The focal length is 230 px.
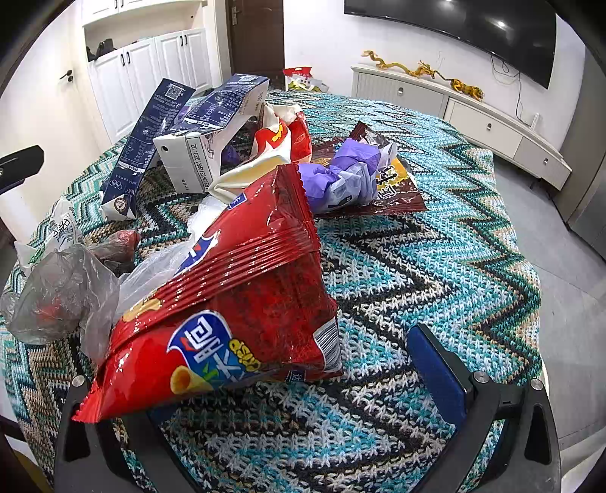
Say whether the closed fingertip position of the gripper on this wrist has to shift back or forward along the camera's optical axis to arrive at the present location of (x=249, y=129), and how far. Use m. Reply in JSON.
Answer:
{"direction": "forward", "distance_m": 0.101}

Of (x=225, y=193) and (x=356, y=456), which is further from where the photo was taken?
(x=225, y=193)

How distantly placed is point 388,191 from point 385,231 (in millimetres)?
26

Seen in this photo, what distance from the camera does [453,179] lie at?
0.184 metres

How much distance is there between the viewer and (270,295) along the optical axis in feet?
0.207

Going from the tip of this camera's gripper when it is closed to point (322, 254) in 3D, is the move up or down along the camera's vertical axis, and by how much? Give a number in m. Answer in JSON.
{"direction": "up", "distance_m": 0.039}

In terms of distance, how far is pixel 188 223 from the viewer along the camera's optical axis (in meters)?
0.148

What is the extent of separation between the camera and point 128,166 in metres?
0.139

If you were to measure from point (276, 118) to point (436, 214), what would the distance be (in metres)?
0.145

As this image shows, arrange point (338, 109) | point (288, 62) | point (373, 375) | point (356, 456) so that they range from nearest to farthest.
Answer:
point (356, 456) < point (373, 375) < point (338, 109) < point (288, 62)

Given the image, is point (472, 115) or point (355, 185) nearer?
point (355, 185)

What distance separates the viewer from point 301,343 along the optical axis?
2.78 inches

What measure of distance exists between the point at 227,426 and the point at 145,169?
0.190m

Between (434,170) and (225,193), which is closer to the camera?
(225,193)

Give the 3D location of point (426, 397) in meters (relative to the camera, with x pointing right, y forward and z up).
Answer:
(0.055, 0.084, -0.064)

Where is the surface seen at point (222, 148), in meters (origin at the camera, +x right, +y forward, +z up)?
(-0.062, 0.149, 0.080)

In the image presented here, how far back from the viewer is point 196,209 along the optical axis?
157mm

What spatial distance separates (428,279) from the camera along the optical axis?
12.2 centimetres

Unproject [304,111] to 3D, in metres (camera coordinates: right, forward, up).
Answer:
(-0.005, 0.269, 0.198)

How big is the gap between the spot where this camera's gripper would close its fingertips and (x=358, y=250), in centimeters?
5.1

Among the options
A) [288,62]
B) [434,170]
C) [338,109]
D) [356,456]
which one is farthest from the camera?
[288,62]

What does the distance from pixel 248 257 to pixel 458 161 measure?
0.260 m

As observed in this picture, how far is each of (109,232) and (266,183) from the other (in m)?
0.176

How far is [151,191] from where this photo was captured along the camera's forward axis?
176mm

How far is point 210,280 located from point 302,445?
7.7cm

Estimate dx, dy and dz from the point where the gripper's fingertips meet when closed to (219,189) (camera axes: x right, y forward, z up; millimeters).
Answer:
(-58, 10, 81)

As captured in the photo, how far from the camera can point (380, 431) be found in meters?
0.077
